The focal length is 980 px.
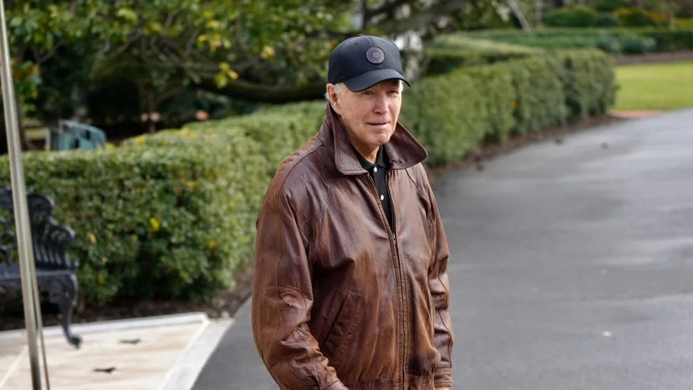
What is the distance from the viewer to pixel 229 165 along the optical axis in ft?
27.3

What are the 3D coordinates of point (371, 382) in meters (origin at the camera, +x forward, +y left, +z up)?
(3.08, -0.08, -0.59)

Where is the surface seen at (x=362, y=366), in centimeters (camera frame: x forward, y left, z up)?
(305, -5, -54)

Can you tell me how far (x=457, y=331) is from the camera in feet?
24.1

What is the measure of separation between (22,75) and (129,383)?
14.9ft

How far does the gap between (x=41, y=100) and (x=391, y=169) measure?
11.9m

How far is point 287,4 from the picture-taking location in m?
11.3

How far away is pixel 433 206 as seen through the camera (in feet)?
11.2

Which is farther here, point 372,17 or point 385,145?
point 372,17

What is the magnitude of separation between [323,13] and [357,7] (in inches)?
131

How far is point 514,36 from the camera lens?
44438 millimetres

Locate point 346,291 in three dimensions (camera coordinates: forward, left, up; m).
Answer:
(3.01, 0.00, -0.30)

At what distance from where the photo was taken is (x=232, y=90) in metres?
14.3

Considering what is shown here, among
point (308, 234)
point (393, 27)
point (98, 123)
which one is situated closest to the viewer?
point (308, 234)

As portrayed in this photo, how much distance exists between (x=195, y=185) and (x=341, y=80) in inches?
193

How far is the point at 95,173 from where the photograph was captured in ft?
25.1

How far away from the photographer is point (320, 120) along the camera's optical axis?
36.9 ft

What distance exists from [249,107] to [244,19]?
21.2 ft

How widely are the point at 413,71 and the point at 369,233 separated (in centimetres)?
1706

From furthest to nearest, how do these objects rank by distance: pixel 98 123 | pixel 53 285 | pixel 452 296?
pixel 98 123
pixel 452 296
pixel 53 285

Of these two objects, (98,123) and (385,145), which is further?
(98,123)

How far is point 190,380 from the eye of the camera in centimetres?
637

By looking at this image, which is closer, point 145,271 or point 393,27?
point 145,271
